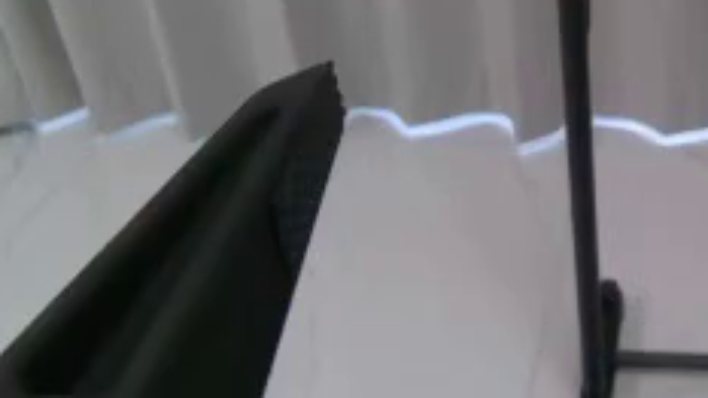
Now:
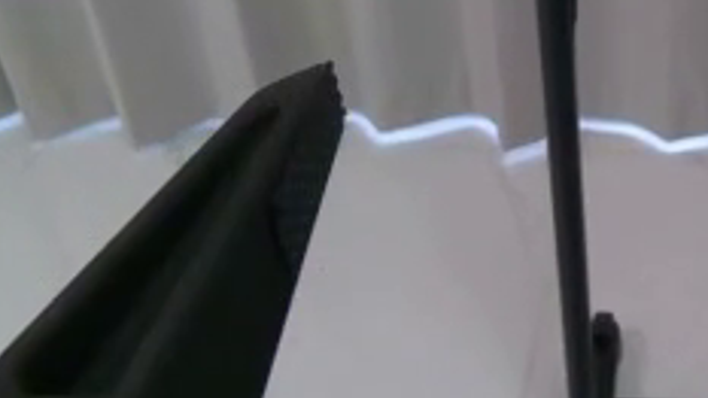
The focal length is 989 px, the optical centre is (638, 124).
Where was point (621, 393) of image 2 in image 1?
[624, 345]
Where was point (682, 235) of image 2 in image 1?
[677, 217]
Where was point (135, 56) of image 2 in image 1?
[191, 58]
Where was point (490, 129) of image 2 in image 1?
[507, 124]
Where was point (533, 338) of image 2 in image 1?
[548, 303]
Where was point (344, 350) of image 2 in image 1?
[384, 312]
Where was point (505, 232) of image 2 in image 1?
[522, 214]
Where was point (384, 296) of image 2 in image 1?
[417, 267]
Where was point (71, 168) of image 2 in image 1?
[133, 158]
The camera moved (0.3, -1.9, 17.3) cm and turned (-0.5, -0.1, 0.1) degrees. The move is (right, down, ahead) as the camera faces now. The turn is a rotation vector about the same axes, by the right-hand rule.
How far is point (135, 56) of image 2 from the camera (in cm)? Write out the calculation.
In image 1: (191, 58)
Lens distortion: small
With the camera's turn undone = (191, 58) rotated by (0.5, 0.1, -0.1) degrees = (193, 50)
Shift in x = 193 - 135 = 58 px
Pixels from centre = 193 - 638 = -445 px
Depth = (focal length * move right - pixels from centre * move ahead) / shift = (989 * 0.3 - (-445) * 17.3) / 58 = (296.7 - (-7698.5)) / 58 = 7995.2 / 58 = 137.8 cm
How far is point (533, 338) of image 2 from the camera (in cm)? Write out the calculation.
In image 1: (548, 303)
Lens distortion: small
With the camera's turn undone = (548, 303) rotated by (0.5, 0.1, -0.1) degrees = (550, 294)
Shift in y = 294 - 338 = -44 px
Pixels from centre = 294 - 124 = 170 px
Depth = (focal length * move down - pixels from centre * move ahead) / shift = (989 * (-1.9) - 170 * 17.3) / (-44) = (-1879.1 - 2941) / (-44) = -4820.1 / (-44) = 109.5 cm
